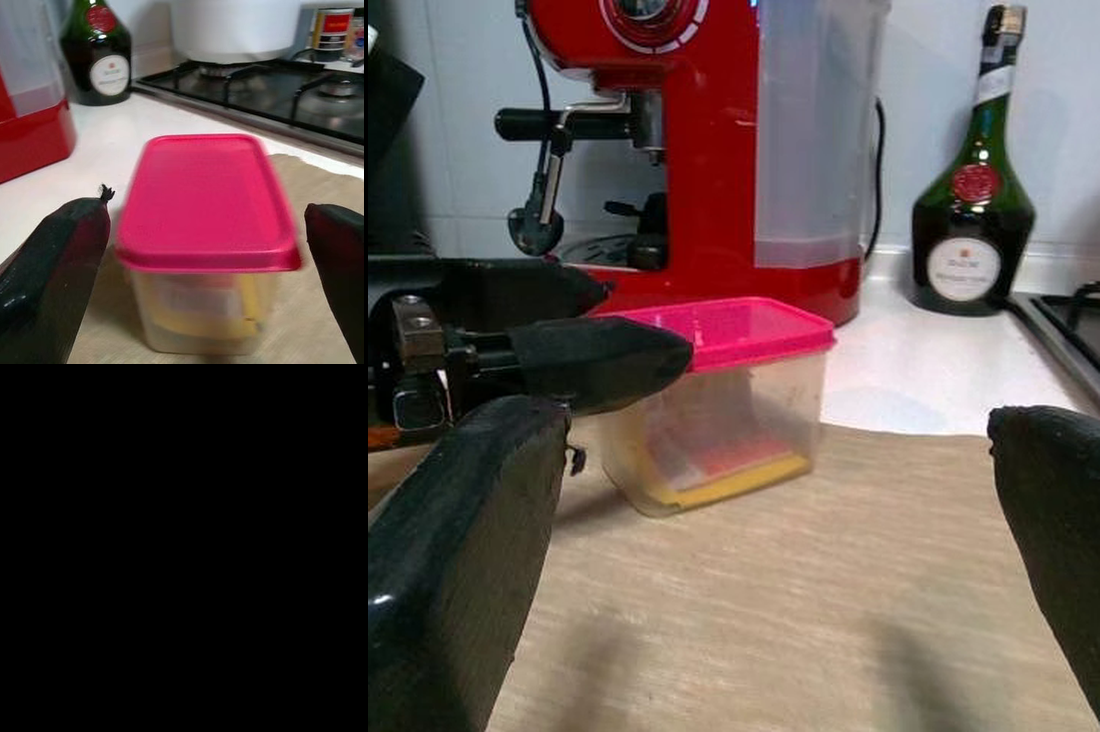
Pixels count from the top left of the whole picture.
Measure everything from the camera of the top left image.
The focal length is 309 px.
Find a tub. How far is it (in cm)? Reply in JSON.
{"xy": [208, 251], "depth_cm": 10.1}
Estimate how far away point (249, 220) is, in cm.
11.3
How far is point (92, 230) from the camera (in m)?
0.085
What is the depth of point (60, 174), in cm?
28.6
